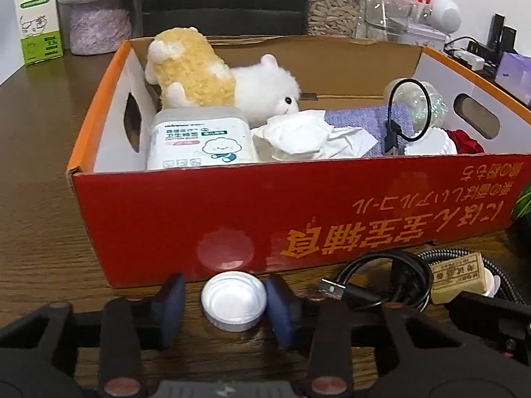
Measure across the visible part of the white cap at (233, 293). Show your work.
Actual size ≈ 2.8 cm
Opposite edges: (233, 271), (233, 332)
Size in the image = 332 - 271 = 61 px
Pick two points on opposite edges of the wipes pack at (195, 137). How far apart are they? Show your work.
Actual size ≈ 6.1 cm
Opposite edges: (149, 140), (251, 134)
Size in the image = √((251 - 149)² + (140 - 134)²) = 102 px
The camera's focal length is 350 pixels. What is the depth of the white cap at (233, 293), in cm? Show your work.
Distance = focal length · actual size / size in the image = 350 · 2.8 / 61 = 16.1 cm
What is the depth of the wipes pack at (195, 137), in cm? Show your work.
Distance = focal length · actual size / size in the image = 350 · 6.1 / 102 = 20.9 cm
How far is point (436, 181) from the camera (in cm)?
15.2
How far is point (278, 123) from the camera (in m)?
0.223
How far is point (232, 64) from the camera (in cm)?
32.8
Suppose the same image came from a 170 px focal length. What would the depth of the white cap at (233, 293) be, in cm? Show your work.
Distance = focal length · actual size / size in the image = 170 · 2.8 / 61 = 7.8 cm
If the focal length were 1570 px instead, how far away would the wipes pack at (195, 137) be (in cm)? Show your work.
Distance = focal length · actual size / size in the image = 1570 · 6.1 / 102 = 93.9 cm
